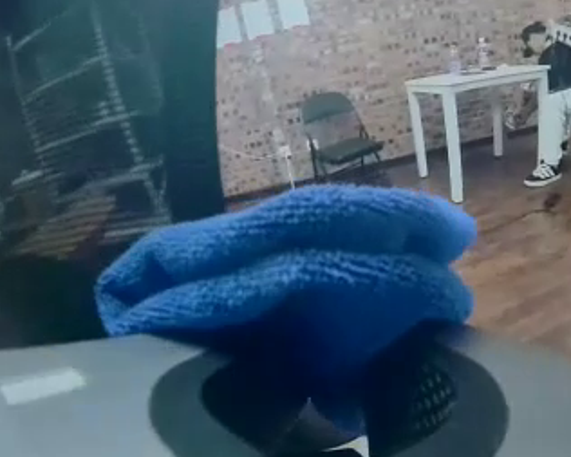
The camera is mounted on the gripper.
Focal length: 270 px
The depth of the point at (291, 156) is 2.21 meters.
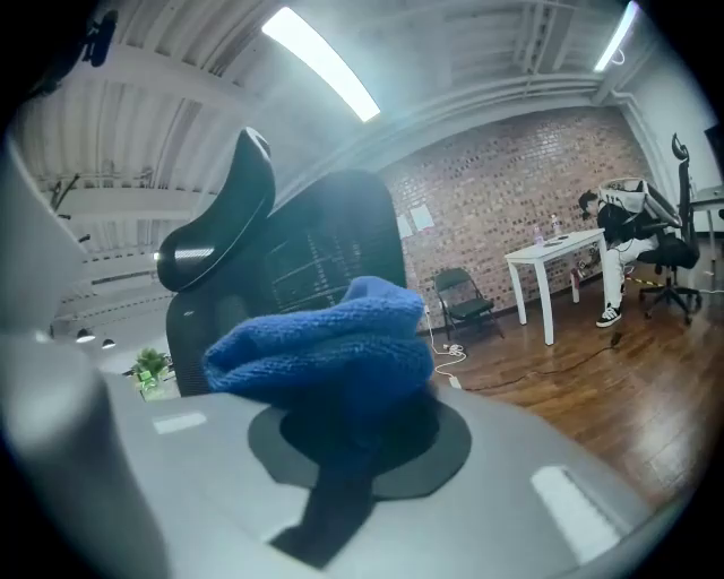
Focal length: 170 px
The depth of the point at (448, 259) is 1.89 meters.
